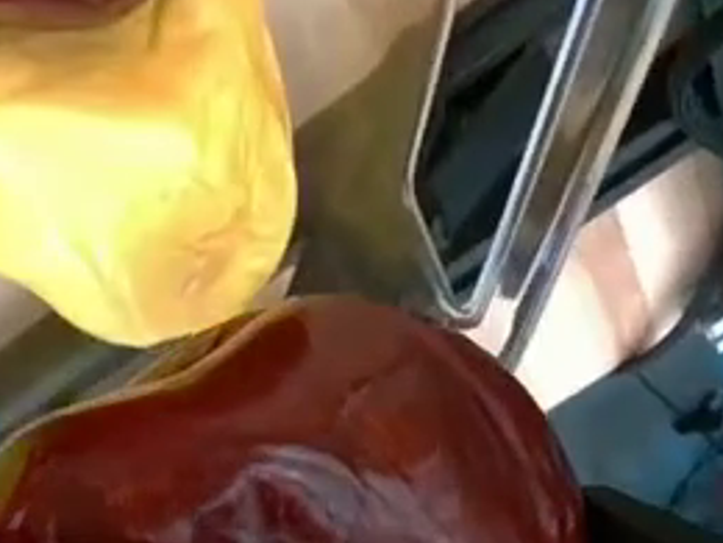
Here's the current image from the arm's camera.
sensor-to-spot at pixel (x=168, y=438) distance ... 8.8cm.
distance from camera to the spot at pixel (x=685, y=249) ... 34.0cm.
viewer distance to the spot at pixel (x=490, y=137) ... 24.4cm.
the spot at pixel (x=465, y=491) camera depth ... 9.1cm.
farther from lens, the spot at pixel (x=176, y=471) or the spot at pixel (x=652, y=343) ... The spot at pixel (x=652, y=343).
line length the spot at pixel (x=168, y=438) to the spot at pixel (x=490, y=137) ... 17.2cm.
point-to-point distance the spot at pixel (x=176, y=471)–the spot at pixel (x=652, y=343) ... 31.7cm.
